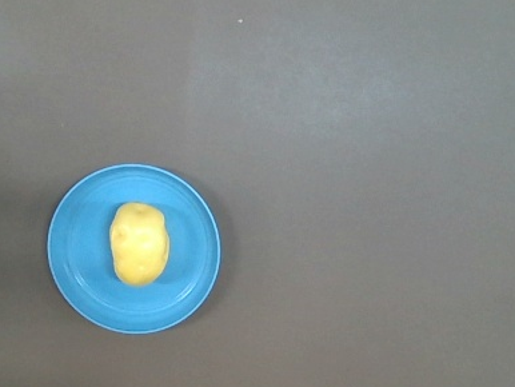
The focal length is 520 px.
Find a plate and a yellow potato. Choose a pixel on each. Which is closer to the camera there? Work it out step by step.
Plate: pixel (123, 307), depth ≈ 61.4 cm
Yellow potato: pixel (138, 232), depth ≈ 55.2 cm
Compare the depths: 55.2 < 61.4
Closer to the camera: yellow potato
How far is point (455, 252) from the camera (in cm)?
60.3
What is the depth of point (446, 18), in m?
0.563
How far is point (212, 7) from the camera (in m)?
0.568
